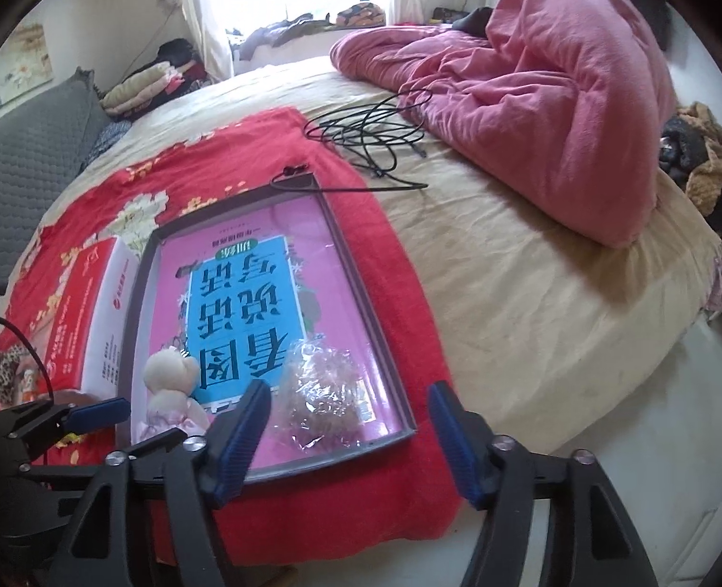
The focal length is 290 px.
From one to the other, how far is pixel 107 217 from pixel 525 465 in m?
0.69

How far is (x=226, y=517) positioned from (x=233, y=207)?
1.076ft

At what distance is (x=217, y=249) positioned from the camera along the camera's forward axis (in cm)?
30.4

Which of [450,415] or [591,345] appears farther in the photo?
[591,345]

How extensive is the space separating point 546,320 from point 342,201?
24.3 centimetres

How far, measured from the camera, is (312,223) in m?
0.31

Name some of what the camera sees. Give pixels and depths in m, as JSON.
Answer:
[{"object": "plastic bag", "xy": [322, 396], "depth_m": 0.165}, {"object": "tray", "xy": [382, 350], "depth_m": 0.194}]

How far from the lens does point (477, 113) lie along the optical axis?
12.78 inches

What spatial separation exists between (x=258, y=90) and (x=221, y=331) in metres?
1.05

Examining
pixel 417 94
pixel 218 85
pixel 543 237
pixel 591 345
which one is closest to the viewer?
pixel 591 345

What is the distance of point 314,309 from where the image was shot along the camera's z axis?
24.6 cm

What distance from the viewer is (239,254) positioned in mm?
296

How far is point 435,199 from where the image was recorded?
1.105 feet

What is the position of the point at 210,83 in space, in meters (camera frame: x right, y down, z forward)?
(-1.103, -1.592, 1.558)

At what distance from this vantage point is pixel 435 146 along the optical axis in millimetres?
432

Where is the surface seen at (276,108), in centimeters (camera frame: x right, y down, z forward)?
(-20.2, -45.9, 59.8)

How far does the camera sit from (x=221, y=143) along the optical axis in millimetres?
509
